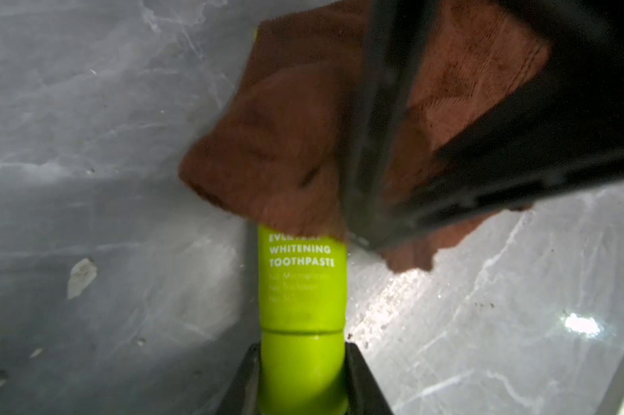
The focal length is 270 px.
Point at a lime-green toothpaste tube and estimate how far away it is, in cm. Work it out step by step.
Position in the image: (303, 265)
Edge pixels: (261, 326), (344, 326)
Apparent size = 344 - 261 = 83 px
Physical size ≈ 2.8 cm
Depth = focal length · physical size / apparent size = 270 · 2.8 / 83 = 9.1 cm
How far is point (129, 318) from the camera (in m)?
0.099
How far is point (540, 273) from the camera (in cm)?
13.2
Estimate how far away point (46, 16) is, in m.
0.116
